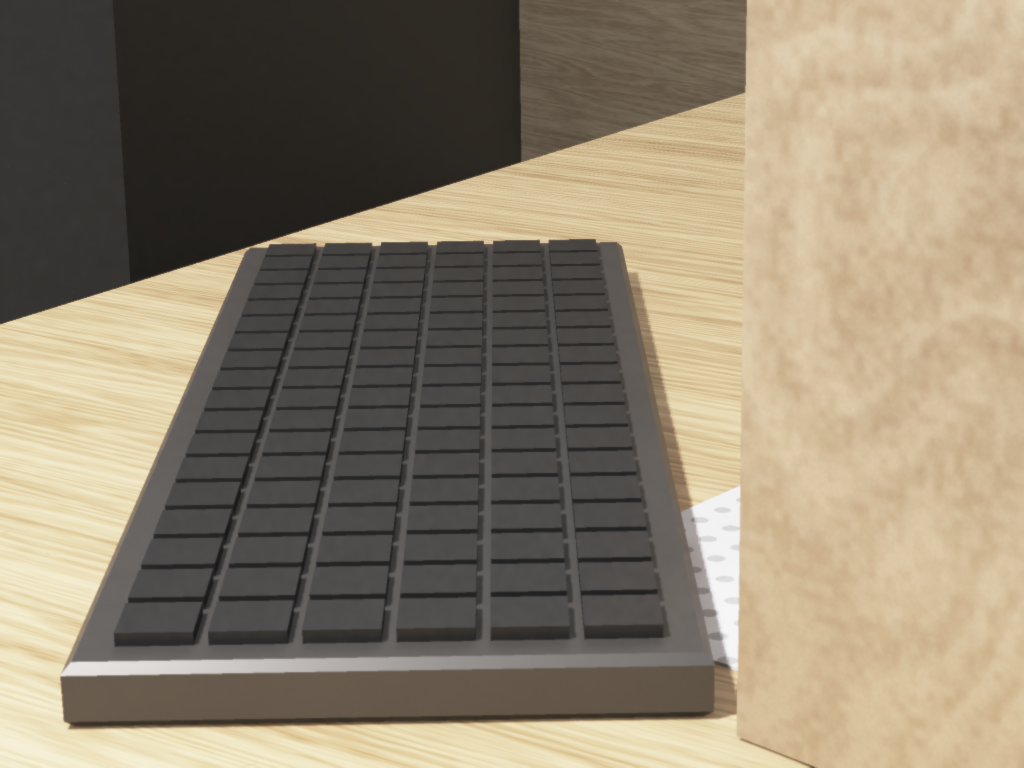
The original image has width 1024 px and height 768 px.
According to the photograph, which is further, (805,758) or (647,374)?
(647,374)

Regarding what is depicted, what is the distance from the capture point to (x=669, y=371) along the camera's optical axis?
0.704 meters

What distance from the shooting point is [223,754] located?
0.457 m

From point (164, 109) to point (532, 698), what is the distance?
146.91 inches

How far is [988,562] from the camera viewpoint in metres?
0.407

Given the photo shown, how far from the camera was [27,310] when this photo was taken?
1.662 m

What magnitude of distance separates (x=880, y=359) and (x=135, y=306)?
1.376ft

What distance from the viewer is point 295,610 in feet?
1.610

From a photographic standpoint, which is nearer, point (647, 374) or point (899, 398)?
point (899, 398)

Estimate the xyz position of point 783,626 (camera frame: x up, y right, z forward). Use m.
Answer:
(-0.046, 0.052, 0.445)

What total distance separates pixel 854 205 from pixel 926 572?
67 mm

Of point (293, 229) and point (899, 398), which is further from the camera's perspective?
point (293, 229)

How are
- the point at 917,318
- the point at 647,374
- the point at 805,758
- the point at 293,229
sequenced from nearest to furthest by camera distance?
the point at 917,318 < the point at 805,758 < the point at 647,374 < the point at 293,229

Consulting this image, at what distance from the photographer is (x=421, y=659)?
1.530 ft

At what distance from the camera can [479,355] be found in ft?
2.174

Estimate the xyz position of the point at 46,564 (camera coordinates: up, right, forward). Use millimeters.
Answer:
(-43, -111, 558)

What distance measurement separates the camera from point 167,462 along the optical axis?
58.5cm

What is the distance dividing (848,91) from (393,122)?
406.7cm

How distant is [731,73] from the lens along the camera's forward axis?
4.169 m

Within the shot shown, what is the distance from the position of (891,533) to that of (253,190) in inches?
153.58

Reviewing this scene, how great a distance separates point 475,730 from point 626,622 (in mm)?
38

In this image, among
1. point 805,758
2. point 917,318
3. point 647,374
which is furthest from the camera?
point 647,374

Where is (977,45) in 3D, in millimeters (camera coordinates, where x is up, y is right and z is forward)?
(56, 77, 386)
